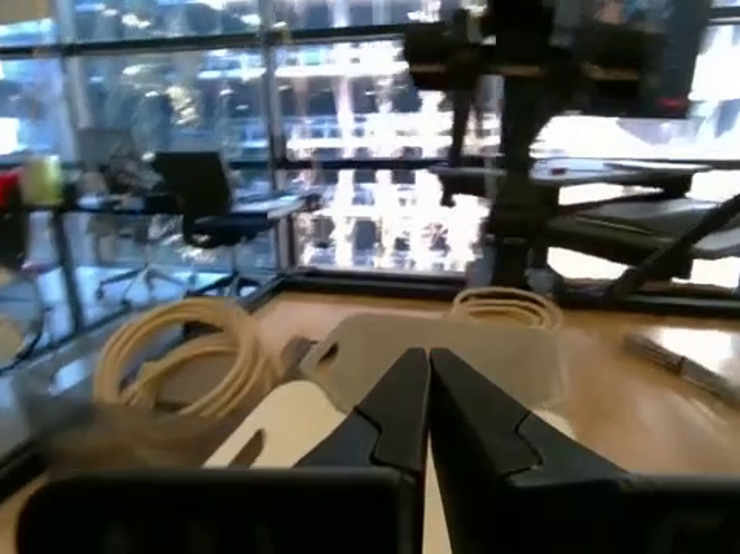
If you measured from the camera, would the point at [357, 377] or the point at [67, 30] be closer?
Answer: The point at [357, 377].
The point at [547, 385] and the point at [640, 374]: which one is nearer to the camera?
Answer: The point at [547, 385].
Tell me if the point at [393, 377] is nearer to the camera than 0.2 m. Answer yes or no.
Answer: Yes.
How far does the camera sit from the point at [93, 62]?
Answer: Roughly 3.587 m.
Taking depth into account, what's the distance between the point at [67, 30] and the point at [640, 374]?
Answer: Roughly 4.319 m.
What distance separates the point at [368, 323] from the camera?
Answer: Roughly 0.496 m.
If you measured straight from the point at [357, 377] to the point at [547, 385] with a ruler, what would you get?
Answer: Roughly 0.180 m.
